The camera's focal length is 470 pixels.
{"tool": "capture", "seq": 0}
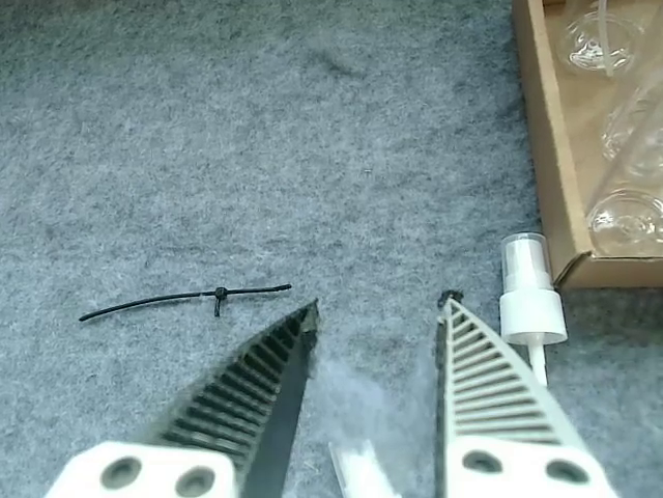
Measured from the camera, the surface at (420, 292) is 205 millimetres away.
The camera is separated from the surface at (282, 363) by 113 millimetres.
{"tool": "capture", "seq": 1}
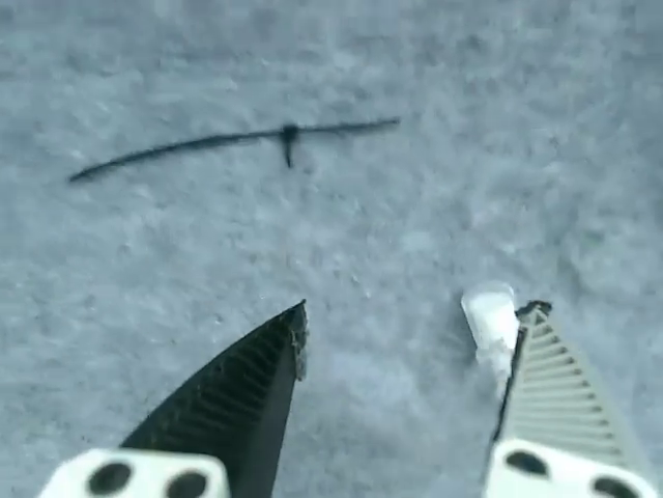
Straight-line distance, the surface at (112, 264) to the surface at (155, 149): 49 millimetres.
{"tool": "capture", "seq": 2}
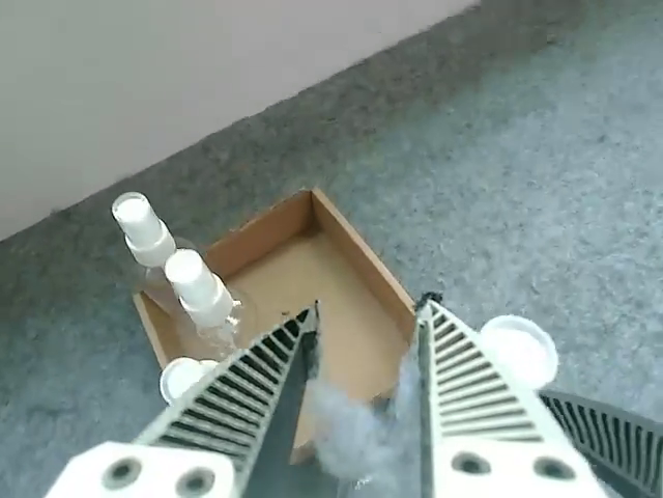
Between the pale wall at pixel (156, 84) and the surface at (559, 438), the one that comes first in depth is the surface at (559, 438).
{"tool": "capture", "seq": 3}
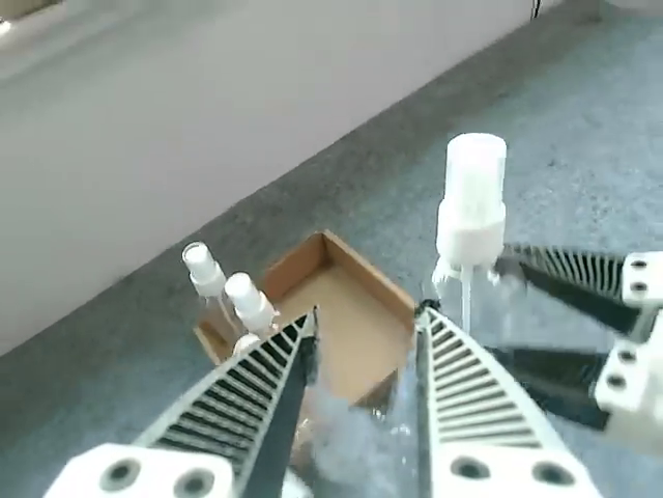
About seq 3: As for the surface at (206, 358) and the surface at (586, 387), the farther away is the surface at (206, 358).
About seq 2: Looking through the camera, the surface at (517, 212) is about 371 millimetres away.
